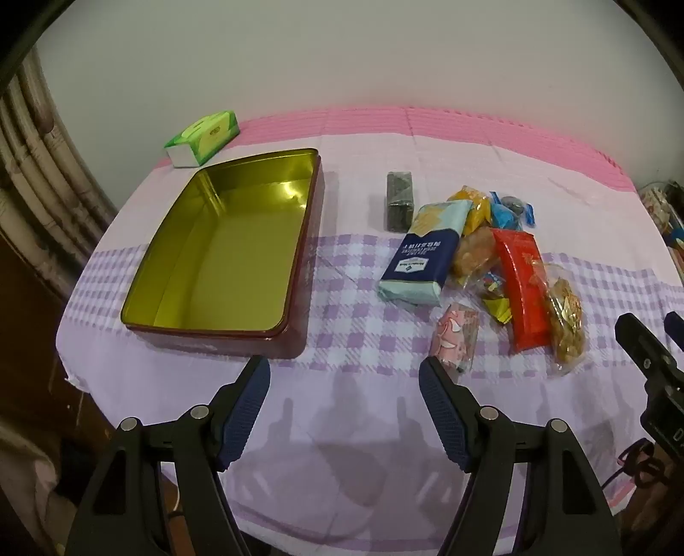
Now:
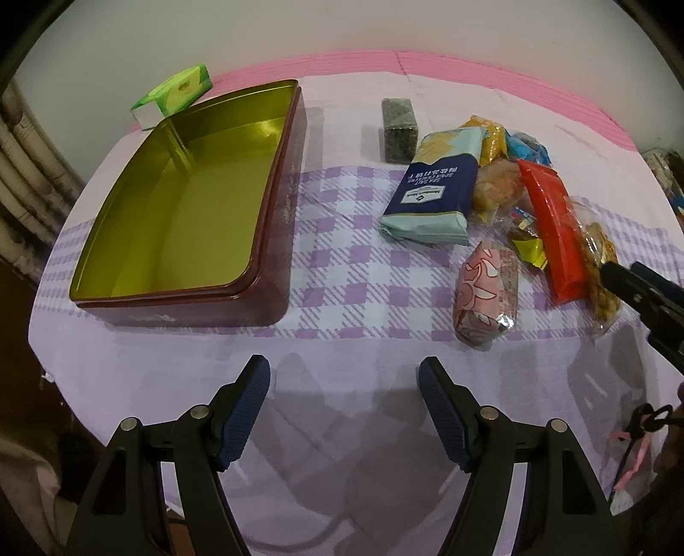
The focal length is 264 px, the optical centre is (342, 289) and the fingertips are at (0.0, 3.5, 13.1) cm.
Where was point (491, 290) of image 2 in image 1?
[453, 342]
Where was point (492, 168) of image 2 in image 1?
[474, 237]
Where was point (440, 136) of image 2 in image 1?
[432, 209]
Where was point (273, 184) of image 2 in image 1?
[300, 249]
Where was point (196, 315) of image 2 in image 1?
[235, 348]
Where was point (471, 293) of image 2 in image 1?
[439, 344]
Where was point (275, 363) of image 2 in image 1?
[294, 387]
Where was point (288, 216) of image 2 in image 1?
[308, 275]
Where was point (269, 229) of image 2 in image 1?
[296, 287]
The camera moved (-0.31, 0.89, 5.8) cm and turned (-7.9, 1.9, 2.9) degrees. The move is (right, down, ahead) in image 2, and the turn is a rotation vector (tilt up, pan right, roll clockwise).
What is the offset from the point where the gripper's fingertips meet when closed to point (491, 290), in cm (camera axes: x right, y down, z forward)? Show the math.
In image 1: (453, 342)
Lens distortion: too large to triangulate
Depth: about 12.3 cm
Right of the camera: about 7.8 cm
Down from the camera: about 0.1 cm
Offset = (right, down, depth) - fingertips = (7.8, 0.1, 12.3) - (0.0, 3.5, 13.1) = (7.8, -3.4, -0.8) cm
Between the fingers? no
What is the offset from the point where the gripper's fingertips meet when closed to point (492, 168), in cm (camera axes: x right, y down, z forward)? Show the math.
In image 1: (474, 237)
Lens distortion: too large to triangulate
Depth: about 17.5 cm
Right of the camera: about 12.3 cm
Down from the camera: about -9.9 cm
Offset = (right, down, depth) - fingertips = (12.3, -9.9, 17.5) - (0.0, 3.5, 13.1) = (12.3, -13.4, 4.4) cm
Between the fingers? no
